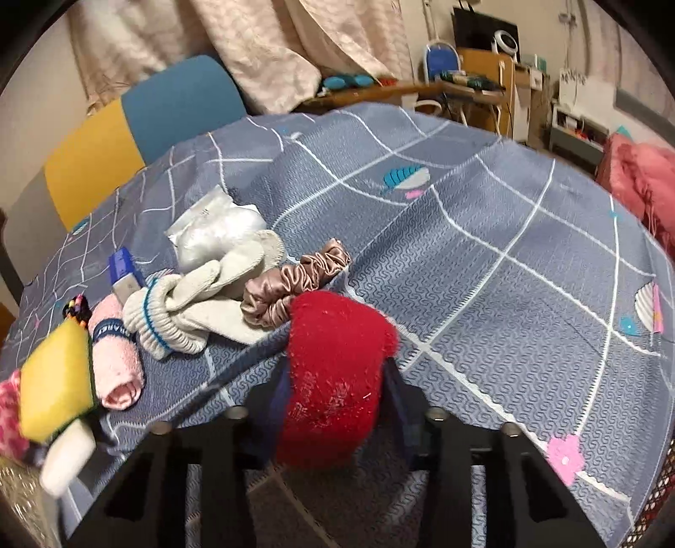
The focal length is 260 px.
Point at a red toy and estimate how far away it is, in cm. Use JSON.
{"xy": [341, 341], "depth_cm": 11.0}
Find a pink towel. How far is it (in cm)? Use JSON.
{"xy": [118, 372], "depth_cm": 12.6}
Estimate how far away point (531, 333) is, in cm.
12.3
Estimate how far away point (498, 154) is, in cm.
24.4
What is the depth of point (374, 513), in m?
0.085
